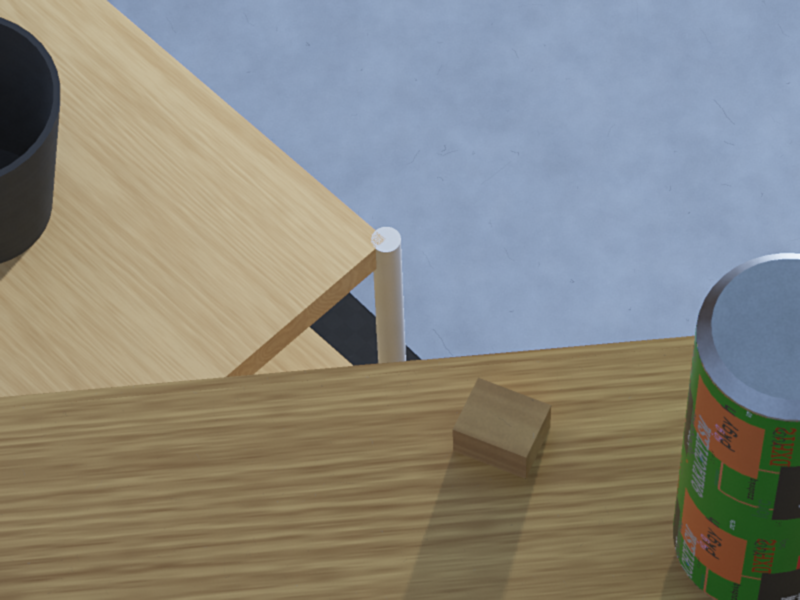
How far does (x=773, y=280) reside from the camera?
897 mm

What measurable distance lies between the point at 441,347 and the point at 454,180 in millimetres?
154

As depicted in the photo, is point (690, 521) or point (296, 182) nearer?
point (690, 521)

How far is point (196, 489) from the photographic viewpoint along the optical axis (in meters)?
1.02

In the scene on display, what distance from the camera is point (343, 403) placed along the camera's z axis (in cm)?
103.2

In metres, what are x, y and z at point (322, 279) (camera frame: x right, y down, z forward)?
(-0.034, -0.009, 1.400)

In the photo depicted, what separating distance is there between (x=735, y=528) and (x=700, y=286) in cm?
159.5

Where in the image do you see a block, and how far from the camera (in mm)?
(501,428), 1010 mm

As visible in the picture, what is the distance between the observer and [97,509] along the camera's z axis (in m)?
1.01

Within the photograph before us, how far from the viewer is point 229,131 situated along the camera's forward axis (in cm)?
144.0

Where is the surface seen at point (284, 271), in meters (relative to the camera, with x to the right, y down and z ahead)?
(-0.050, -0.012, 1.403)

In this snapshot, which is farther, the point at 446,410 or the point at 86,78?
the point at 86,78

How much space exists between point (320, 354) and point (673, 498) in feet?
1.82

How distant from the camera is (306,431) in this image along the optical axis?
102.8 centimetres

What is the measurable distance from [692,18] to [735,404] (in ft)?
5.91

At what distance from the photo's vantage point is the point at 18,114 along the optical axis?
1408 mm

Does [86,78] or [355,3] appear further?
[355,3]

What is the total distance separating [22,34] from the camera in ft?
4.48
